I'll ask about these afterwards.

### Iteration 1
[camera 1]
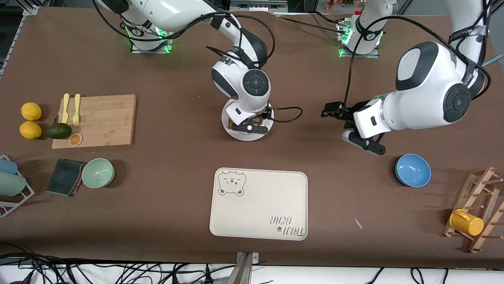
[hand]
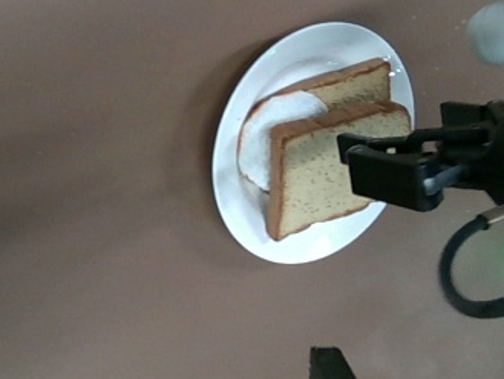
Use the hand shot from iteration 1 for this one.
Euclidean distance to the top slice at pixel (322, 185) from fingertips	0.380 m

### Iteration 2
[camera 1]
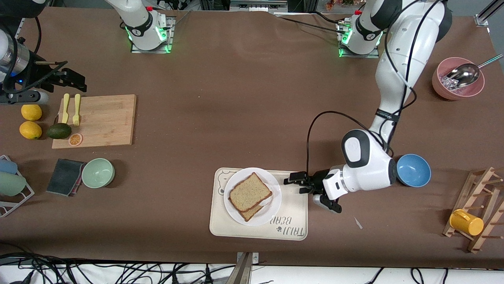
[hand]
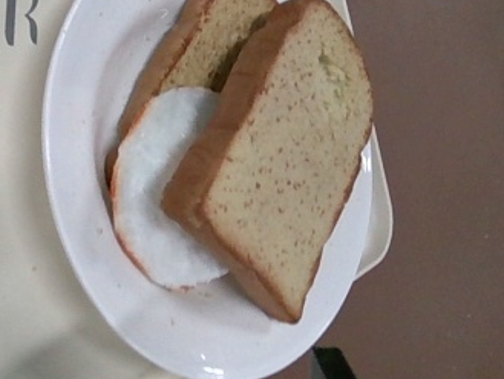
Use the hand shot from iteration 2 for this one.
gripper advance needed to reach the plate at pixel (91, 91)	0.105 m
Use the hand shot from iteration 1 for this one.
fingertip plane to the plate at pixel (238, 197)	0.355 m
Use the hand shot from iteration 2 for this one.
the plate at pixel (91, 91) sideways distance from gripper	Left: 0.026 m
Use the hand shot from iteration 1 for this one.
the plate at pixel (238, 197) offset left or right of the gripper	Right: 0.066 m
